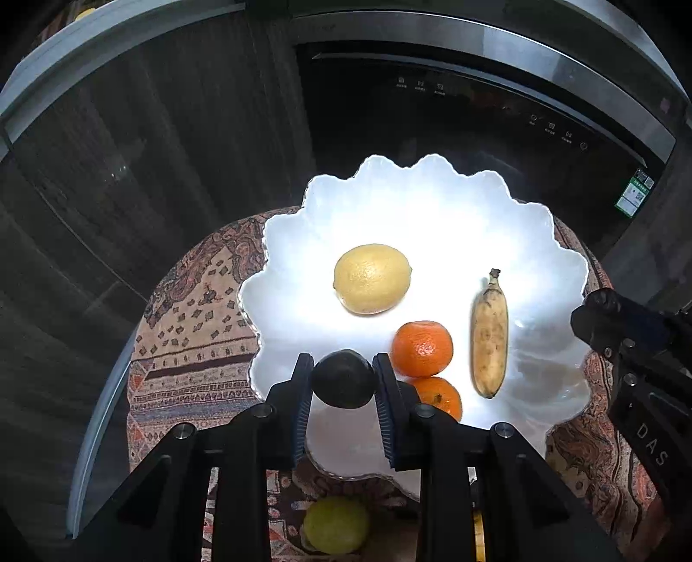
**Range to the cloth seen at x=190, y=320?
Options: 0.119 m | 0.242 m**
0.242 m

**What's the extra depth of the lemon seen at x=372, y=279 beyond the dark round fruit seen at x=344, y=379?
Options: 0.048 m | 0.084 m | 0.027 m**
0.084 m

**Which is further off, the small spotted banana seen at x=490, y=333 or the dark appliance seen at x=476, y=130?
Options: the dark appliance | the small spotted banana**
the dark appliance

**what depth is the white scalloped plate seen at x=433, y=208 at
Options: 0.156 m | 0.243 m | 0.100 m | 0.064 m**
0.243 m

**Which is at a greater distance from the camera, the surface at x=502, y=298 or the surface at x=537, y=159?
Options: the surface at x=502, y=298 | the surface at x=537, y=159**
the surface at x=537, y=159

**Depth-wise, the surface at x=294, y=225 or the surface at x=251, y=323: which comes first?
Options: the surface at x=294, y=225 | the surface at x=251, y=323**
the surface at x=251, y=323

